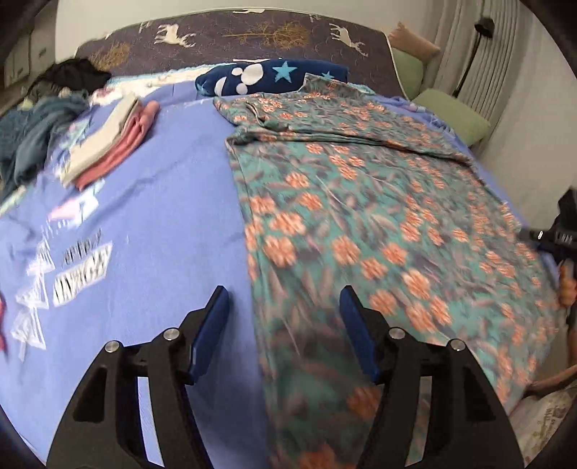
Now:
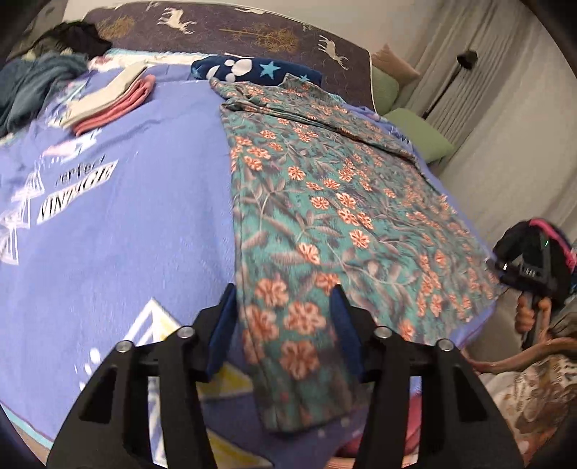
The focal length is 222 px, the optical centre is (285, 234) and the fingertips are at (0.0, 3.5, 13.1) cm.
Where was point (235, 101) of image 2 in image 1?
[245, 131]
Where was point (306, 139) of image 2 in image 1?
[350, 175]
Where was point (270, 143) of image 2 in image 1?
[302, 196]
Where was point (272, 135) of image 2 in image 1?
[303, 181]
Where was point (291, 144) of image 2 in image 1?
[331, 189]
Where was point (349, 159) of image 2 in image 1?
[409, 195]
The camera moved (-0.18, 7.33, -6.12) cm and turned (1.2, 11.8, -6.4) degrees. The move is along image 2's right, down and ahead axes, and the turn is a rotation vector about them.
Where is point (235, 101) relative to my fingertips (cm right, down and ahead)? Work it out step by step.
In image 1: (245, 131)
Lens distortion: too large to triangulate
Estimated depth ≈ 26.2 cm
Right of the camera ≈ -7.0 cm
Down from the camera ≈ -18.4 cm
Offset = (right, down, depth) - fingertips = (-7.0, -18.4, 26.2) - (0.0, 3.5, 13.1) = (-7.0, -21.9, 13.1) cm
Would closing now pinch that exact spot? no
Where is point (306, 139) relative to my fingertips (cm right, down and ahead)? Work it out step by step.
In image 1: (350, 175)
Lens distortion: too large to triangulate
Estimated depth ≈ 25.5 cm
Right of the camera ≈ 2.5 cm
Down from the camera ≈ -11.6 cm
Offset = (right, down, depth) - fingertips = (2.5, -11.6, 25.5) - (0.0, 3.5, 13.1) = (2.5, -15.1, 12.4) cm
Would closing now pinch that exact spot? no
